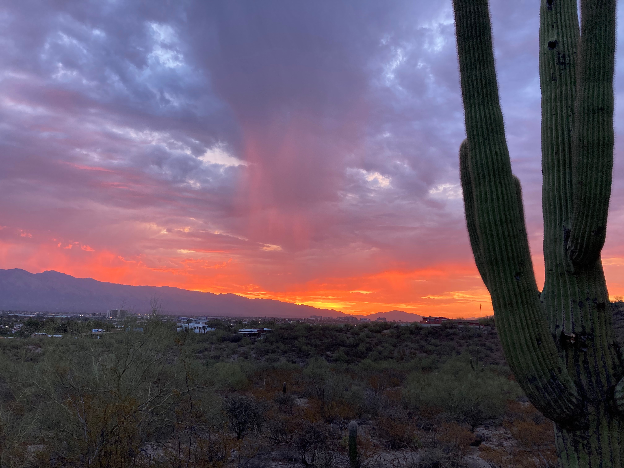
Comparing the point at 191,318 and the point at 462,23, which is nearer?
the point at 462,23

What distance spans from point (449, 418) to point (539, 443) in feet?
9.10

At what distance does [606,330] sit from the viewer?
364 centimetres

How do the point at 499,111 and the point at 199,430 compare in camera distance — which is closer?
the point at 499,111

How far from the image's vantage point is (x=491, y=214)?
12.0 ft

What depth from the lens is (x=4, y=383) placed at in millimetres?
11453

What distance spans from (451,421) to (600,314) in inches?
381

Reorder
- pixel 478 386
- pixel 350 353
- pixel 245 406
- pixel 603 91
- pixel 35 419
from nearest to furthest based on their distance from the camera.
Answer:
1. pixel 603 91
2. pixel 35 419
3. pixel 245 406
4. pixel 478 386
5. pixel 350 353

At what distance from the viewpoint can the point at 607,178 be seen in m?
3.60

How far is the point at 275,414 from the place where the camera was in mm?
11109

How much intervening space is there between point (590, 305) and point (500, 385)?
1407 centimetres

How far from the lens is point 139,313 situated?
13703 millimetres

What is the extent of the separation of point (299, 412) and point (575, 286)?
9783mm

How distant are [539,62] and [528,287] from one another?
118 inches

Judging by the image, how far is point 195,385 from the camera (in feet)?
34.8

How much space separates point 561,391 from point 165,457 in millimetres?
6428

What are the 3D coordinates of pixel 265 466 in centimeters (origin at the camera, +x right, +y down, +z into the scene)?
(-104, 523, 810)

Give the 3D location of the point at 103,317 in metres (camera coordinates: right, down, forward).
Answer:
(-44.35, 17.67, 76.50)

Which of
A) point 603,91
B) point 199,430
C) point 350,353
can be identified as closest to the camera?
point 603,91

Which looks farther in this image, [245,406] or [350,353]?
[350,353]

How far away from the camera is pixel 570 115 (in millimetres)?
4055

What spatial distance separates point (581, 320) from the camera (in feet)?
11.9

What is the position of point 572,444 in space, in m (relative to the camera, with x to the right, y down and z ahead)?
(2.47, 1.99, 3.41)
